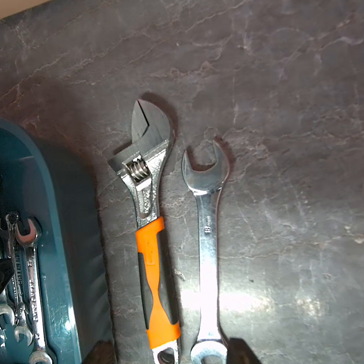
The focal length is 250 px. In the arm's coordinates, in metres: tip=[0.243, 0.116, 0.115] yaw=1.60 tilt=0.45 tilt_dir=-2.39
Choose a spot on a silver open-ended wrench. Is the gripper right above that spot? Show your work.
Silver open-ended wrench: at (208, 257)
Where the gripper would land: (208, 267)
Error right in the picture ≈ -0.001 m
Error up in the picture ≈ 0.008 m
Picture right, in the arm's axes = (cos(yaw), sin(yaw)) = (cos(1.60), sin(1.60)) = (-0.029, 1.000)
Picture up, in the arm's axes = (-sin(yaw), cos(yaw)) = (-1.000, -0.029)
Move = error right × picture right + error up × picture up = -0.001 × (-0.029, 1.000) + 0.008 × (-1.000, -0.029) = (-0.008, -0.001) m
New position = tip + move = (0.243, 0.116) + (-0.008, -0.001) = (0.235, 0.115) m
Distance to move = √((-0.008)² + (-0.001)²) = 0.008 m
Lined up (within 0.02 m)? 0.008 < 0.02, so yes
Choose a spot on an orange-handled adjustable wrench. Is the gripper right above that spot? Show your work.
Orange-handled adjustable wrench: at (154, 265)
Where the gripper would land: (208, 267)
Error right in the picture ≈ -0.042 m
Error up in the picture ≈ 0.001 m
Picture right, in the arm's axes = (cos(yaw), sin(yaw)) = (cos(1.60), sin(1.60)) = (-0.029, 1.000)
Picture up, in the arm's axes = (-sin(yaw), cos(yaw)) = (-1.000, -0.029)
Move = error right × picture right + error up × picture up = -0.042 × (-0.029, 1.000) + 0.001 × (-1.000, -0.029) = (0.000, -0.042) m
New position = tip + move = (0.243, 0.116) + (0.000, -0.042) = (0.243, 0.074) m
Distance to move = √(0.000² + (-0.042)²) = 0.042 m
Lined up (within 0.02 m)? 0.042 ≥ 0.02, so no
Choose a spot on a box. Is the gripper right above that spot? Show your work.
Box: at (62, 211)
Where the gripper would land: (208, 267)
Error right in the picture ≈ -0.085 m
Error up in the picture ≈ 0.043 m
Picture right, in the arm's axes = (cos(yaw), sin(yaw)) = (cos(1.60), sin(1.60)) = (-0.029, 1.000)
Picture up, in the arm's axes = (-sin(yaw), cos(yaw)) = (-1.000, -0.029)
Move = error right × picture right + error up × picture up = -0.085 × (-0.029, 1.000) + 0.043 × (-1.000, -0.029) = (-0.041, -0.086) m
New position = tip + move = (0.243, 0.116) + (-0.041, -0.086) = (0.202, 0.030) m
Distance to move = √((-0.041)² + (-0.086)²) = 0.095 m
Lined up (within 0.02 m)? 0.095 ≥ 0.02, so no
